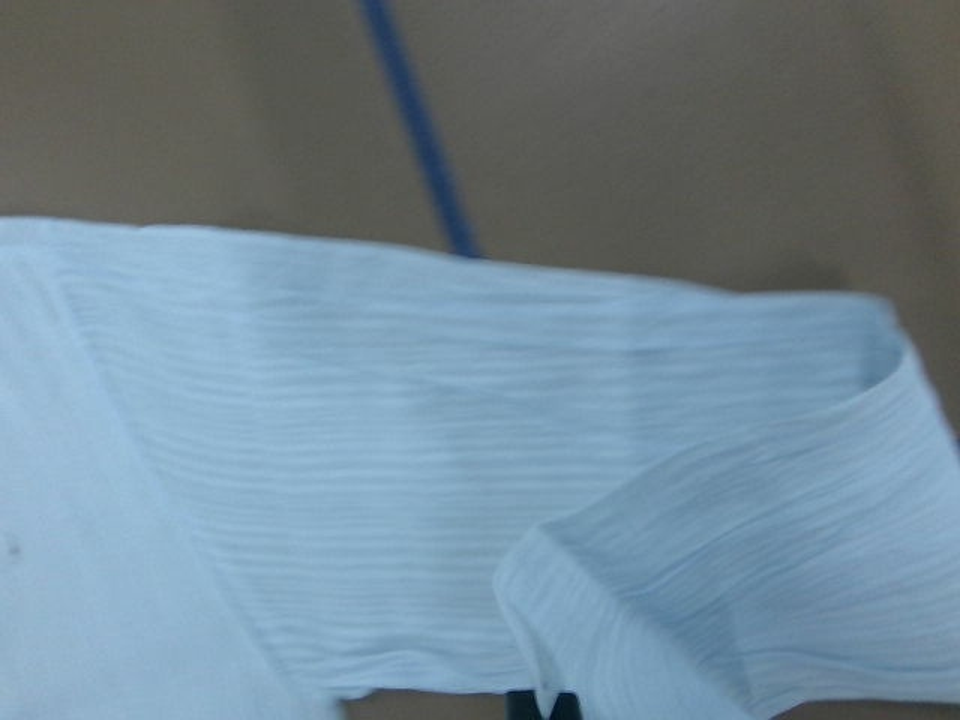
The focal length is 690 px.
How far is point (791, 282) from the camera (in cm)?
22.6
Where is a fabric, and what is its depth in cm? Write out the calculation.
Location: (281, 449)
Edge pixels: (479, 261), (479, 690)
Size in pixels = 690 - 261 = 429 px
Real size ≈ 16.0 cm
Depth = focal length · real size / size in pixels = 690 · 16.0 / 429 = 25.7 cm
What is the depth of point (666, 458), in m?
0.237
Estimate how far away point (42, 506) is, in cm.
29.1
